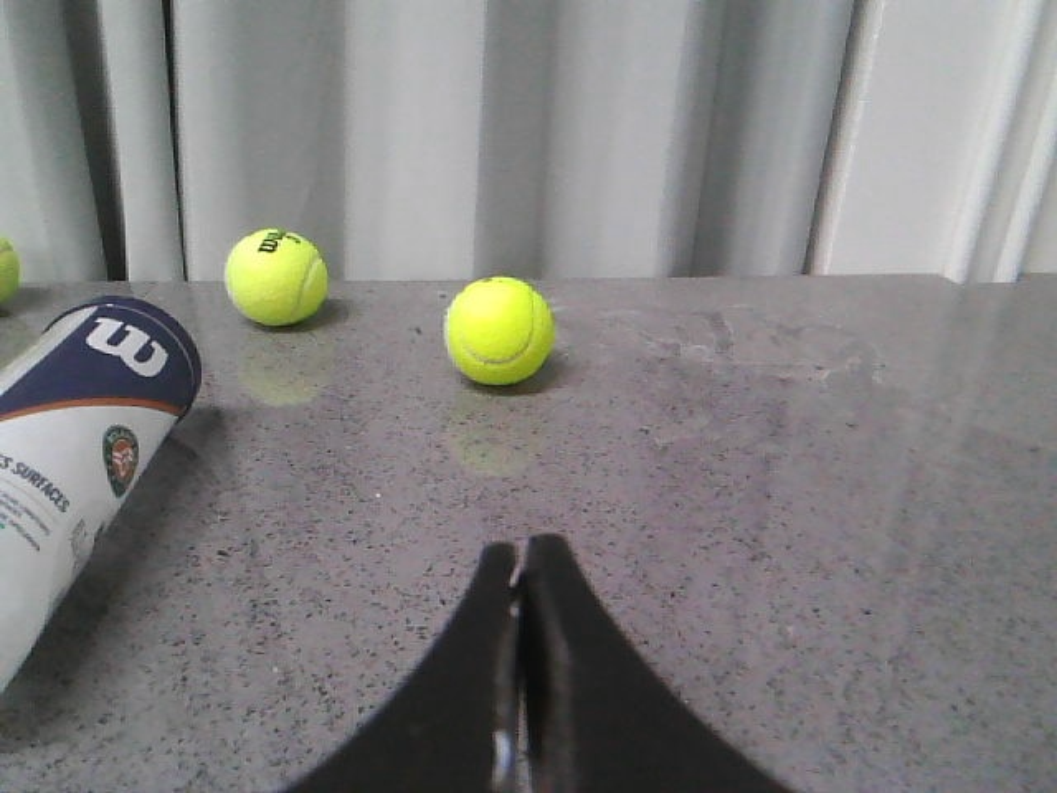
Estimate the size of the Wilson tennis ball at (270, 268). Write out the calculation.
Physical size ≈ 6.7 cm
Endpoints: (253, 232), (297, 321)
Size in the image = sqrt((297 - 253)^2 + (321 - 232)^2) = 99 px
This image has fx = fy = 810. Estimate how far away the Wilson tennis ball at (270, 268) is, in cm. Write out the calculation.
Distance = focal length * physical size / size in the image = 810 * 6.7 / 99 = 54.8 cm
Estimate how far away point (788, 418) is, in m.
0.484
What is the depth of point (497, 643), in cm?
8.5
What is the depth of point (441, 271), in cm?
70.3
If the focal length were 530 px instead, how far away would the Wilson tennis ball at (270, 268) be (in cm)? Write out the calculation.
Distance = focal length * physical size / size in the image = 530 * 6.7 / 99 = 35.9 cm
